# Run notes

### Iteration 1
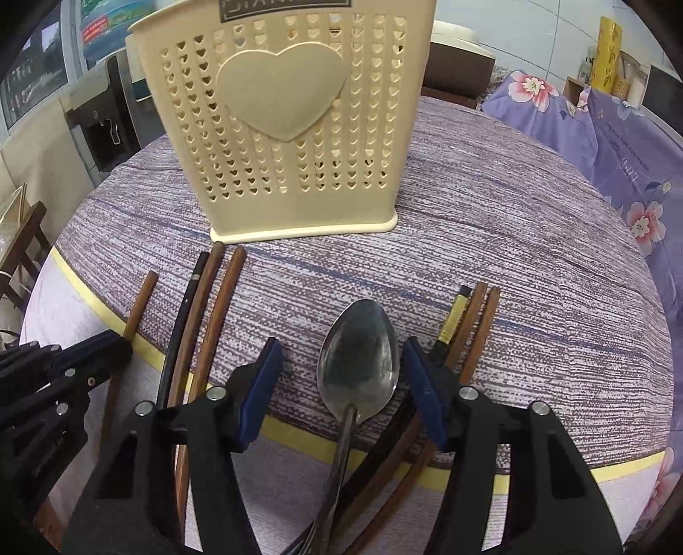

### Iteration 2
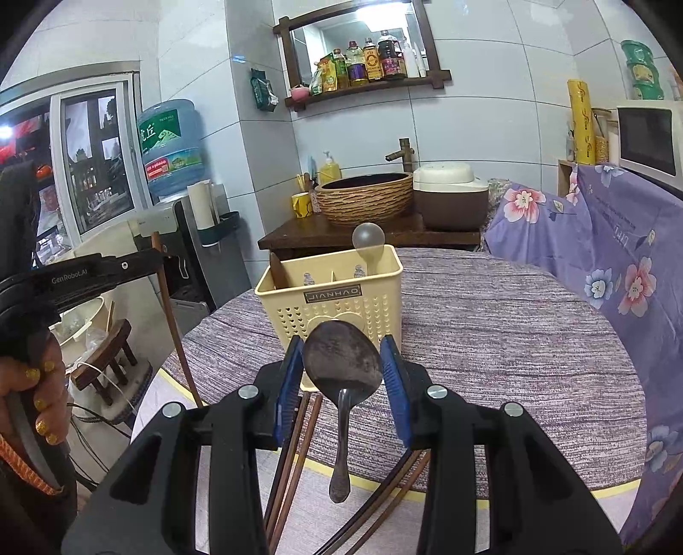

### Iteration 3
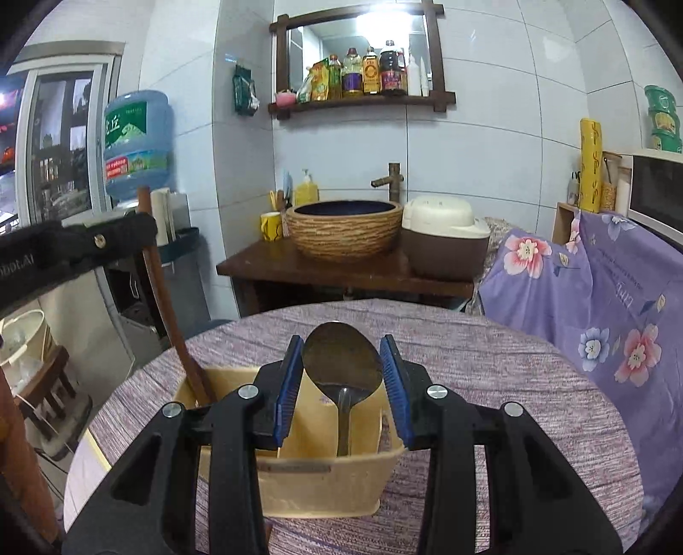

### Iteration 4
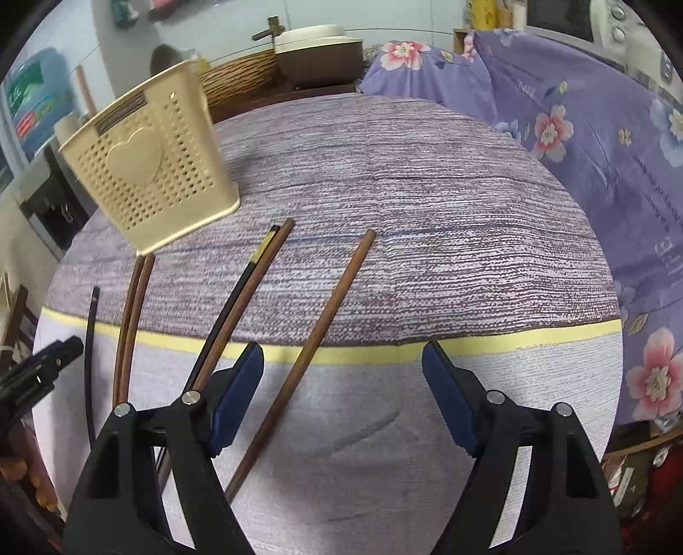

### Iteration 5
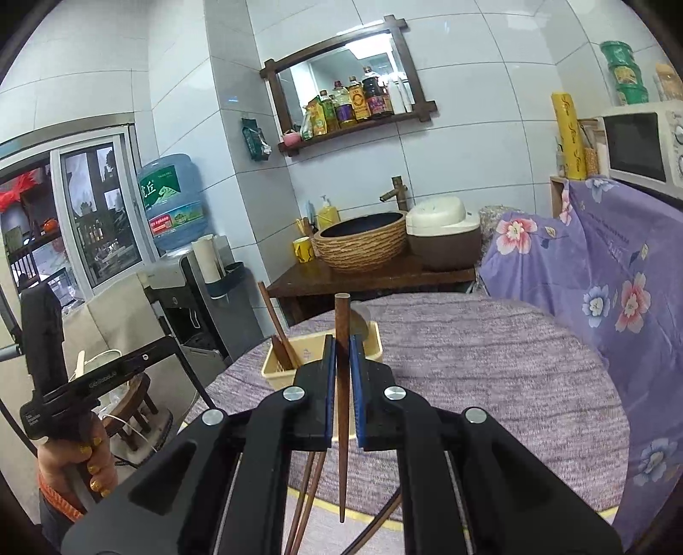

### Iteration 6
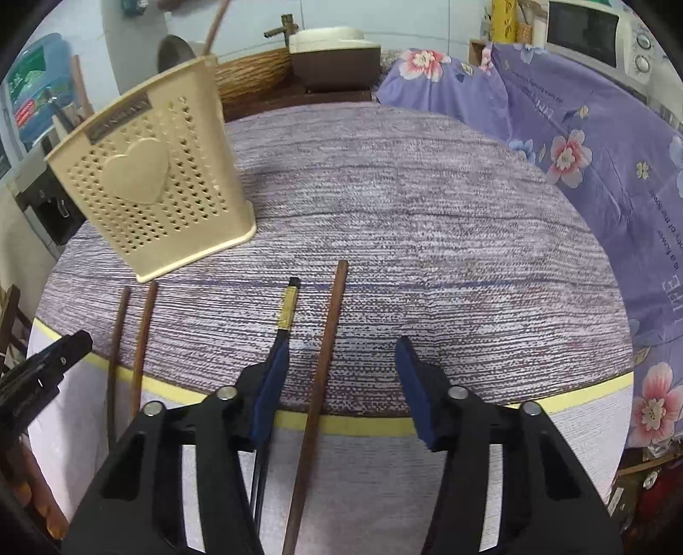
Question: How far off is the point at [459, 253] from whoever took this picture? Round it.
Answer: about 19 centimetres

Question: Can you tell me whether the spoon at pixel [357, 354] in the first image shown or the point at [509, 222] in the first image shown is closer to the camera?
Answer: the spoon at pixel [357, 354] in the first image shown

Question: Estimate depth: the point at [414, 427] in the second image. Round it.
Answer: about 7 centimetres

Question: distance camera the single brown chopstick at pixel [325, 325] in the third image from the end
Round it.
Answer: about 15 centimetres

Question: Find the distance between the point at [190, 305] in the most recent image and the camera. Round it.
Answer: about 18 centimetres

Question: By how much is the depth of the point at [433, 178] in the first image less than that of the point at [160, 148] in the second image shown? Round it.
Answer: 50 centimetres

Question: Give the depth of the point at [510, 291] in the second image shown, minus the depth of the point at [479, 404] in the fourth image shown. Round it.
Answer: 34 centimetres

